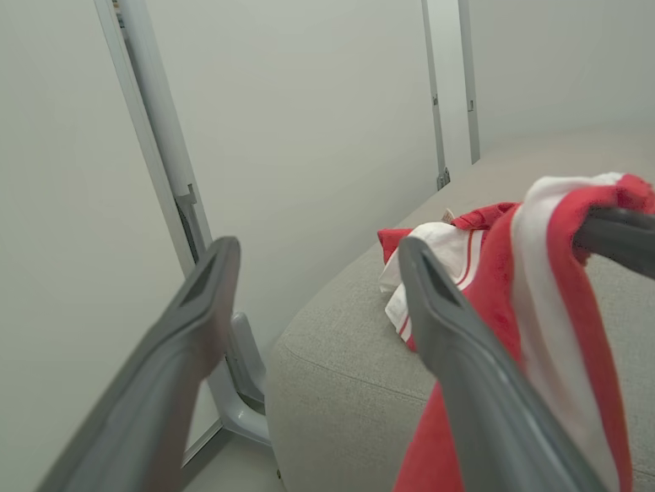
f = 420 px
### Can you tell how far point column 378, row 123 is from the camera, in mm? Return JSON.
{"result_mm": 1138}

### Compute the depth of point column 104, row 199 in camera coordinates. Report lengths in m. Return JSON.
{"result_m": 0.581}

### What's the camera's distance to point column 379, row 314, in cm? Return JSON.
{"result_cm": 48.4}

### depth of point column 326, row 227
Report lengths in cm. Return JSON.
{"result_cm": 99.9}

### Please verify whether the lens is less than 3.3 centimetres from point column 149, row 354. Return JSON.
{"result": false}

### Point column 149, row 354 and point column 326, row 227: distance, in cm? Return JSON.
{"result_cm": 93.0}

